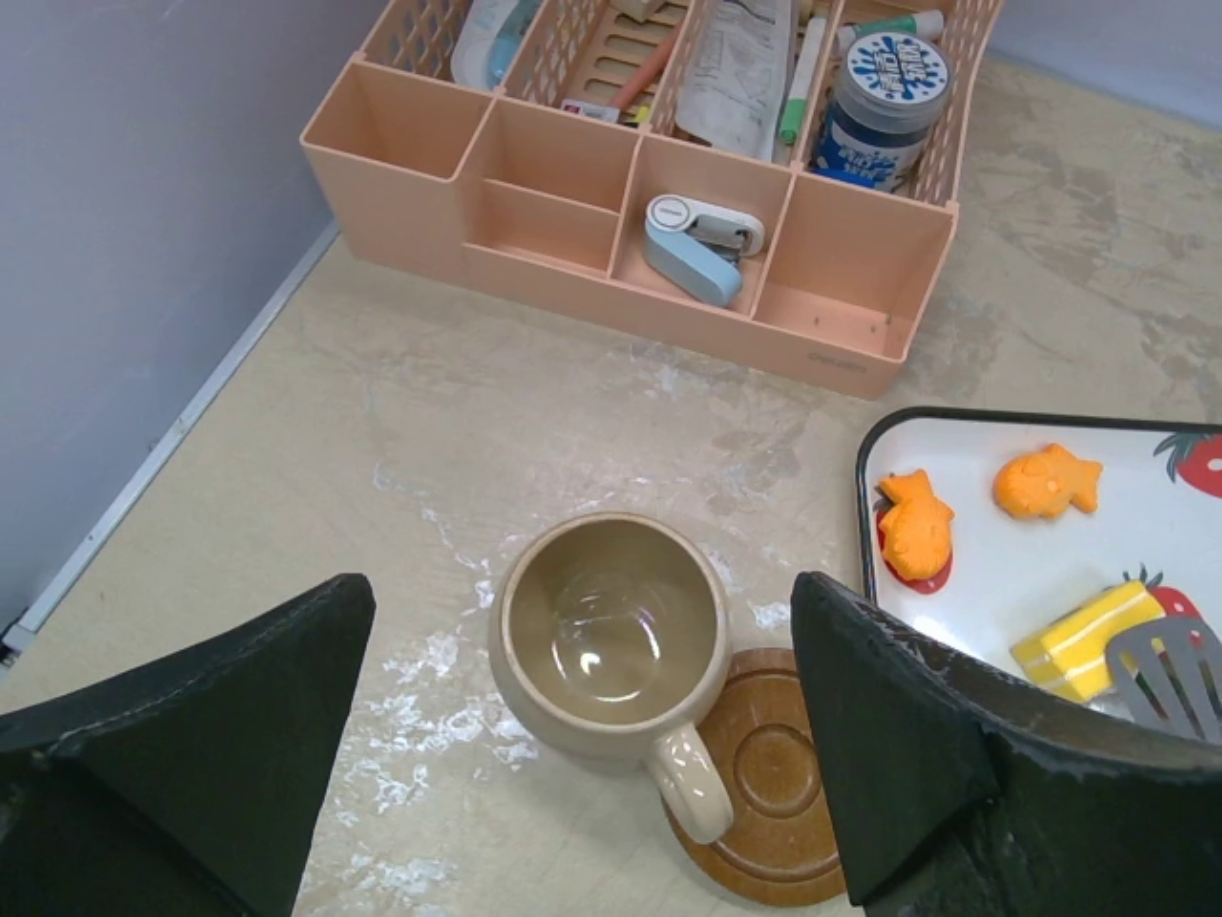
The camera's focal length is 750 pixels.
Tell me how wide the orange fish-shaped sweet @ column 1051, row 478 is.

About 1.5 inches.

Please report the distance between the lens and the tan ceramic mug @ column 608, row 640.

About 13.9 inches.

how far away is the brown saucer @ column 778, row 858 from the camera in this shot

About 12.6 inches.

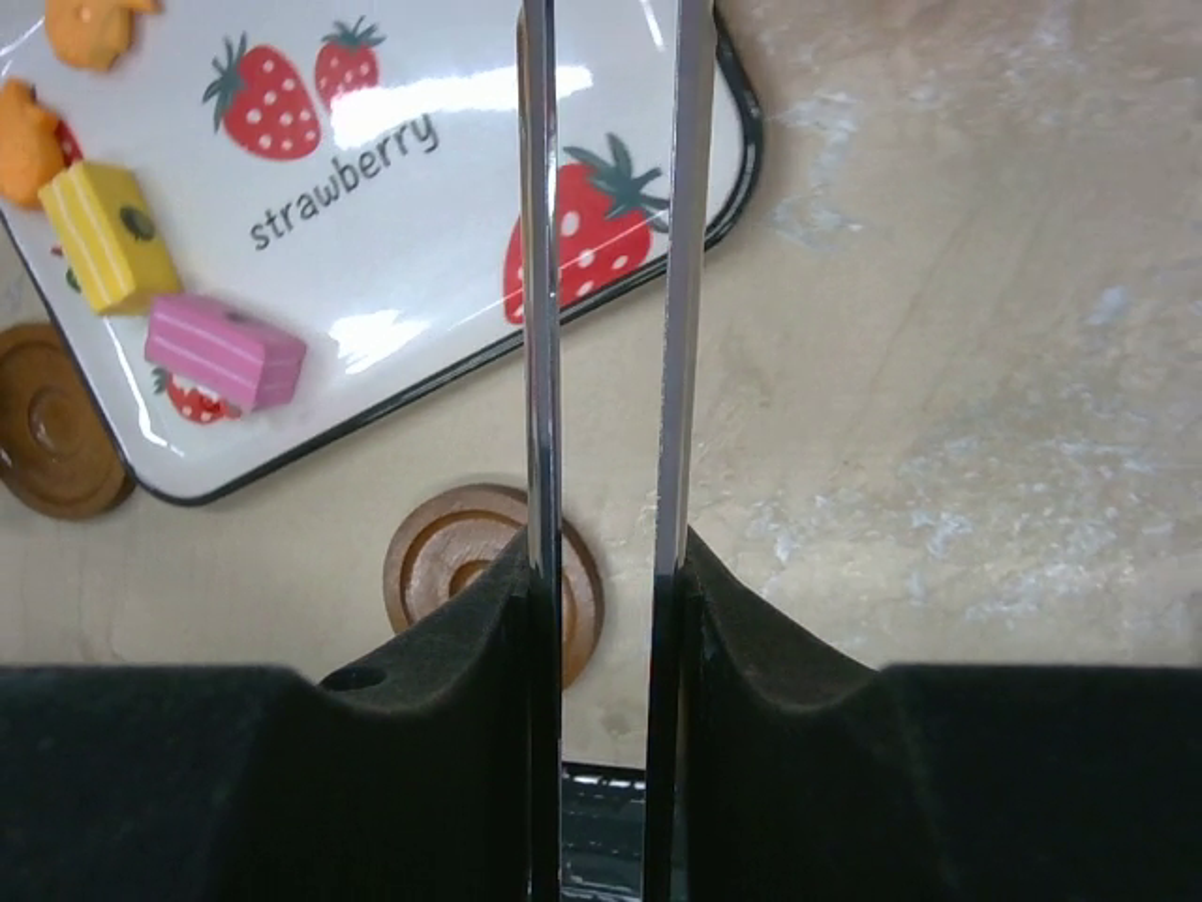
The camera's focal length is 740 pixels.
Tell me how wide the pink cake @ column 207, row 342 is.

About 1.5 inches.

Please report the distance between the lens and the pink cake @ column 207, row 342.

About 13.2 inches.

how far away is the white strawberry tray @ column 357, row 224 from the camera in this shot

About 13.2 inches.

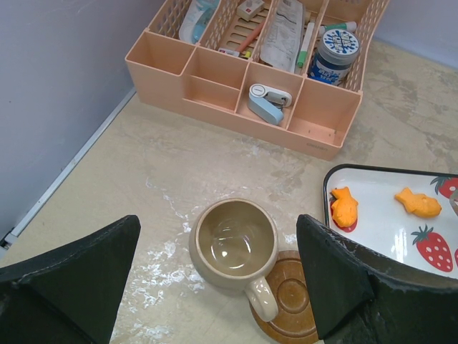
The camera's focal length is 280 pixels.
Please report the distance between the lens and the orange fish-shaped sweet @ column 424, row 206.

About 15.5 inches.

how far away is the brown saucer @ column 293, row 326 from the camera in this shot

About 12.9 inches.

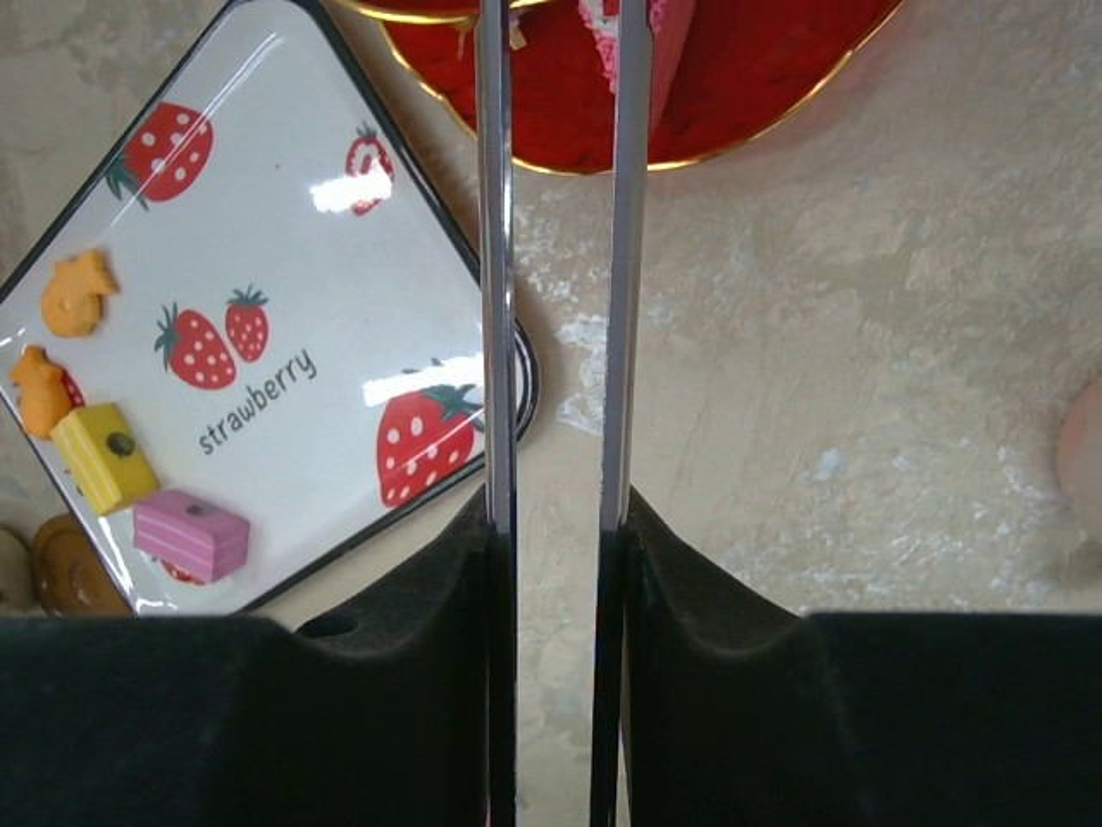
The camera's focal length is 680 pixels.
Please report the distance between the lens and the white strawberry tray @ column 284, row 348.

About 15.1 inches.

how far away is the pink cake @ column 181, row 529 from the camera in this shot

About 15.9 inches.

